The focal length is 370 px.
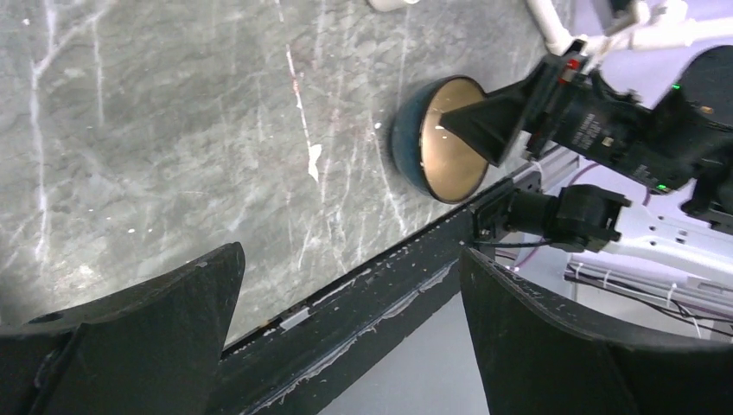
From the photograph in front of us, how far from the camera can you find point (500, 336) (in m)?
0.102

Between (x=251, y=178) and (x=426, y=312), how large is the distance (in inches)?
11.67

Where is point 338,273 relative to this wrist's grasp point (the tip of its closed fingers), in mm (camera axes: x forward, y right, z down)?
(224, -21, 46)

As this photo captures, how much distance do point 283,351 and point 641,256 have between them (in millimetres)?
440

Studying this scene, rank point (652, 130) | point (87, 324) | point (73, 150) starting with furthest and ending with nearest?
point (652, 130), point (73, 150), point (87, 324)

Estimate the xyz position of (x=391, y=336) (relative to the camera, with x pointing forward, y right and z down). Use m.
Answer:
(0.438, 0.030, 0.149)

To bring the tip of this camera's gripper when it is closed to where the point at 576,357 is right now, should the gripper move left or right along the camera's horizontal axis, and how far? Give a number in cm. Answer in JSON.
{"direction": "right", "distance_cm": 4.3}

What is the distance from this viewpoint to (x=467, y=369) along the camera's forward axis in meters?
0.588

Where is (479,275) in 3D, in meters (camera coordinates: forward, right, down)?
(0.122, 0.037, 0.021)

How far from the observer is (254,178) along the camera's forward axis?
0.297 metres

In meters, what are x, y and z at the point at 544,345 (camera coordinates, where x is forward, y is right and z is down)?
(0.077, 0.037, 0.028)

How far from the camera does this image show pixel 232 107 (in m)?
0.275

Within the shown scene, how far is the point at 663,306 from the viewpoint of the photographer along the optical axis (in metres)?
0.708

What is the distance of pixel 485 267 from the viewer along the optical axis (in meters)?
0.116

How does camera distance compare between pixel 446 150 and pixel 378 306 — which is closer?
pixel 446 150

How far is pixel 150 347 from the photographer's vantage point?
85 mm

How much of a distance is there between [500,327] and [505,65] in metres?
0.506

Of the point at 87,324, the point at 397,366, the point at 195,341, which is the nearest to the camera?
the point at 87,324

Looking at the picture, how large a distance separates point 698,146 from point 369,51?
269 millimetres

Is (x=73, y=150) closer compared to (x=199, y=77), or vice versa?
(x=73, y=150)

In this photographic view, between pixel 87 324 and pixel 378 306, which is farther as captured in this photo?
pixel 378 306

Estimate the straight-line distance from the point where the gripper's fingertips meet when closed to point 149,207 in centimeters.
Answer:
17.2

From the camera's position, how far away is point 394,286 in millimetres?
432

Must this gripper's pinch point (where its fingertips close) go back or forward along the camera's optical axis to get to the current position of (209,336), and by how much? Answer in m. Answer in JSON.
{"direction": "back", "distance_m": 0.033}

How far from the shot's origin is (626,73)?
0.649m

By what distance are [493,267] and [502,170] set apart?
0.485 metres

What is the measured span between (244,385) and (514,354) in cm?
29.1
